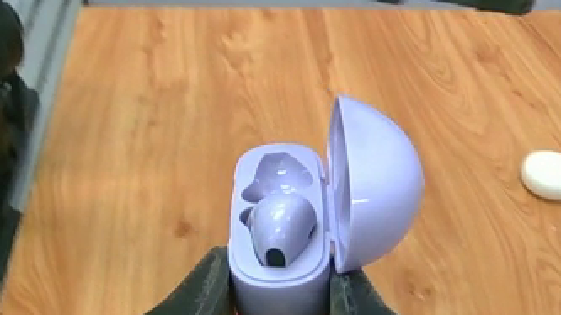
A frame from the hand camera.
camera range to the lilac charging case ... 12 cm.
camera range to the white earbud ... 13 cm.
